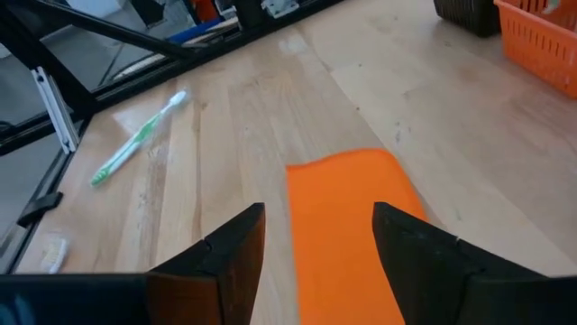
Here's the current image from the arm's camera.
- The orange bin seen at (539, 36) would fall on which page of a book spread, right or left, if the image is printed as-is?
- Right.
- Which way should the orange bin seen at (539, 36) slide to get farther from the centre of the photo, right or left?
- Right.
